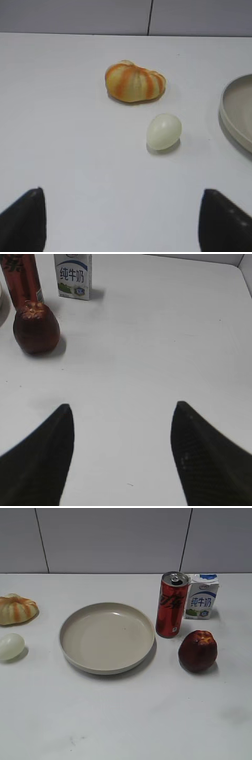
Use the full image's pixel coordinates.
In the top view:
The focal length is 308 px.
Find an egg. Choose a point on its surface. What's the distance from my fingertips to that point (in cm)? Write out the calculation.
Where the fingertips would meet: at (122, 214), depth ≈ 12.0 cm
Egg: at (163, 130), depth ≈ 43.9 cm
Ahead = object depth - fingertip depth = 43.9 - 12.0 = 31.9 cm
Right of the fingertips ≈ 6.4 cm
Down from the fingertips ≈ -3.2 cm
Straight-line distance = √(ahead² + right² + down²) = √(31.9² + 6.4² + (-3.2)²) = 32.7 cm
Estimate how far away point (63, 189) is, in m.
0.41
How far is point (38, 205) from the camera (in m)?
0.11
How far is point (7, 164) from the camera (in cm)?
43.0
